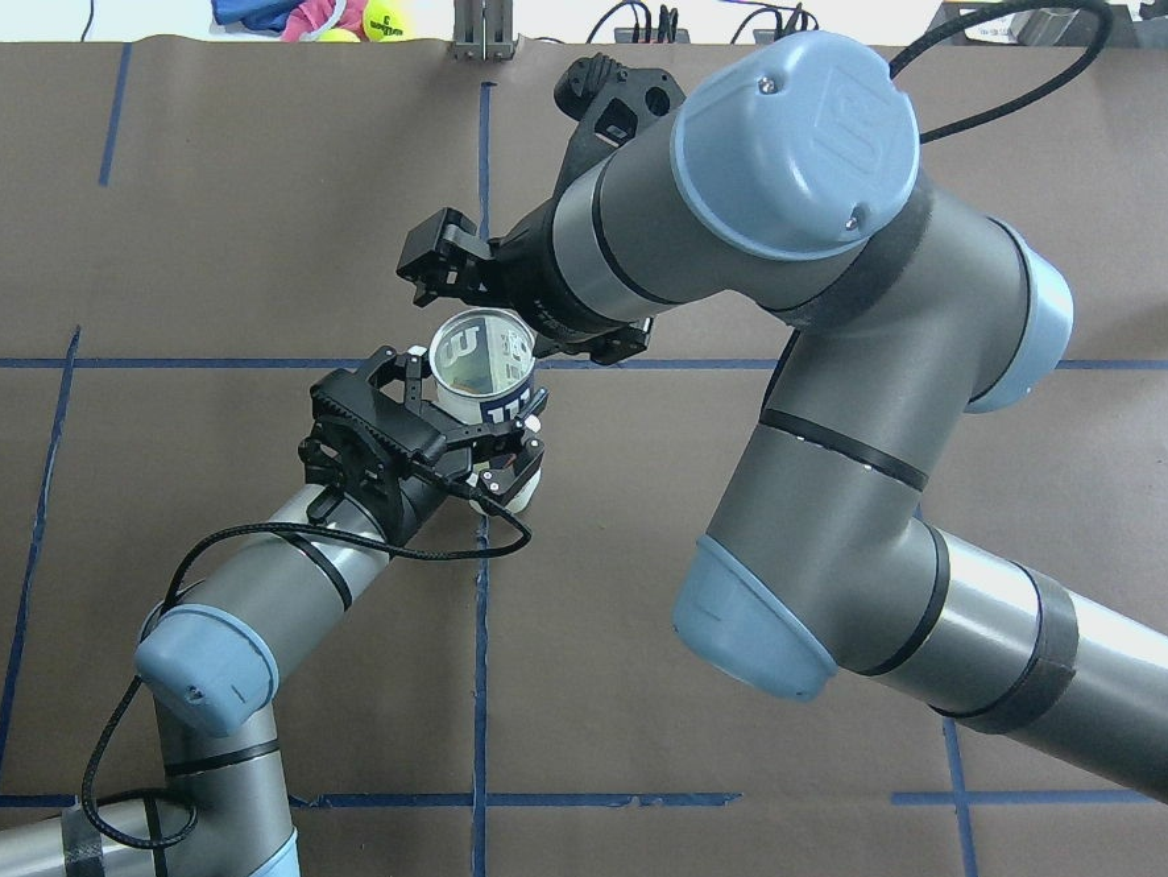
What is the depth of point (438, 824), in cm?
75.0
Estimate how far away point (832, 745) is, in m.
0.78
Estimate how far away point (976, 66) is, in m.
1.03
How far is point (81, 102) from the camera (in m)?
1.01
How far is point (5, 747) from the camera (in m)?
0.77
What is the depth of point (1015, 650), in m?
0.39
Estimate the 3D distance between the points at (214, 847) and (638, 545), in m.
0.43
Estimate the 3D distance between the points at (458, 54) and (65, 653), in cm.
73.8
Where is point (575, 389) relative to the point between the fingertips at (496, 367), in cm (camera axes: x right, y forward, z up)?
7.4, 19.3, 0.1
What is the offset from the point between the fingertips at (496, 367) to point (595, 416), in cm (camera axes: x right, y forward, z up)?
9.3, 18.4, -2.5
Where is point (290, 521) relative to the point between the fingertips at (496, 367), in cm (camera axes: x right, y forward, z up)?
-12.3, -13.7, -10.9
